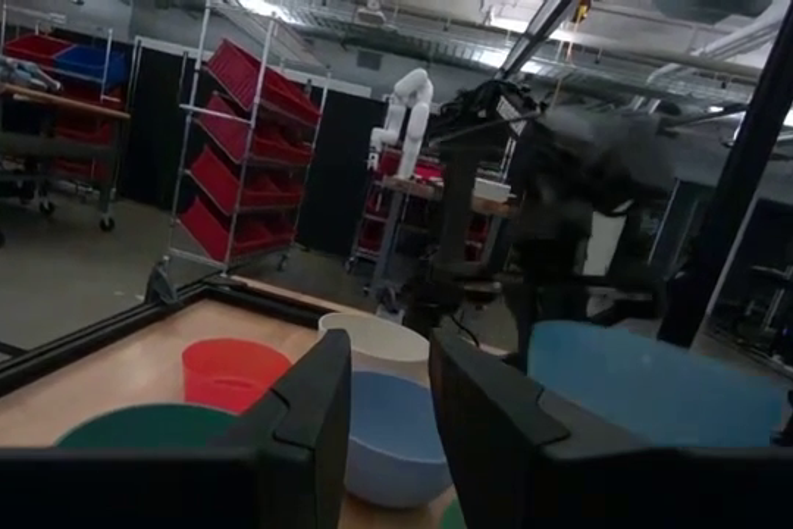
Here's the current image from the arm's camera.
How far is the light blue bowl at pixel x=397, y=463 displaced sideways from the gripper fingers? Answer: right: 2.5 cm
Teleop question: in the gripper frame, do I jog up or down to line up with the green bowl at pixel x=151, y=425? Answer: down
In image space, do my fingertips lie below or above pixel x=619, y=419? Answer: above
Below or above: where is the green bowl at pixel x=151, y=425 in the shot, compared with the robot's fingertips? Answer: below
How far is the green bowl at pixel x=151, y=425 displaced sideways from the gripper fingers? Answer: left: 15.3 cm
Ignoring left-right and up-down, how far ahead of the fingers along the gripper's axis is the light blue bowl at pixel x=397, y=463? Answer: around 19.0 cm
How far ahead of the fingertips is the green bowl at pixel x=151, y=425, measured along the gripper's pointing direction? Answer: around 18.3 cm
